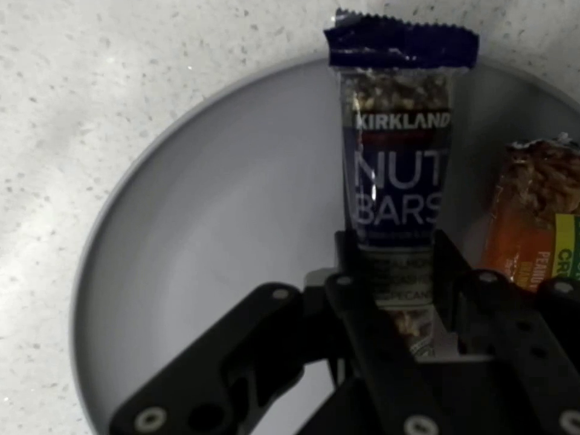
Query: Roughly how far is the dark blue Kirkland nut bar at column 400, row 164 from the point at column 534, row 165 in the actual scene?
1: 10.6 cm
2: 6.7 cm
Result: 2
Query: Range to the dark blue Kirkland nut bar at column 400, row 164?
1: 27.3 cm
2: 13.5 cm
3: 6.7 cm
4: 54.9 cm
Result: 2
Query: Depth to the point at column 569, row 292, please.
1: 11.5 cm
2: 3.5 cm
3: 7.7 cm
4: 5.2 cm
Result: 1
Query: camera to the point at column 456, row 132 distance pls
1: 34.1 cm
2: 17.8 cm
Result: 2
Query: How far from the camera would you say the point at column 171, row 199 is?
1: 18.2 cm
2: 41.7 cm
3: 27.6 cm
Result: 1
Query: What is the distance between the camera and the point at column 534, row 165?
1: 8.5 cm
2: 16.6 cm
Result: 2
